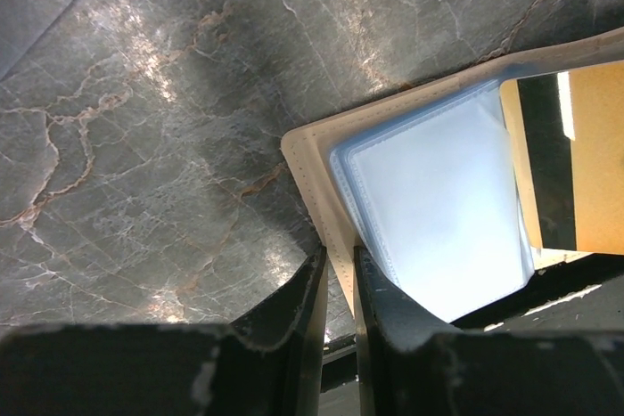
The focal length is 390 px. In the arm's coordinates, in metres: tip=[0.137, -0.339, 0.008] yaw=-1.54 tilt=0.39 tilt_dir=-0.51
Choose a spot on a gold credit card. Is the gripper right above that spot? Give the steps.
Gold credit card: pixel (591, 116)
Spot straight below the gripper: (338, 255)
Error right in the image ≈ 0.073 m
Error up in the image ≈ 0.058 m
Image right, in the arm's axes = (cos(yaw), sin(yaw)) = (cos(-1.54), sin(-1.54)) = (0.031, -1.000)
Image up, in the arm's axes = (-sin(yaw), cos(yaw)) = (1.000, 0.031)
Move = error right × image right + error up × image up = 0.073 × (0.031, -1.000) + 0.058 × (1.000, 0.031) = (0.060, -0.071) m
Goal = tip + move = (0.137, -0.339) + (0.060, -0.071) = (0.197, -0.410) m
Length of the move = √(0.060² + (-0.071)²) = 0.093 m
Lined up (within 0.02 m)? 0.093 ≥ 0.02, so no
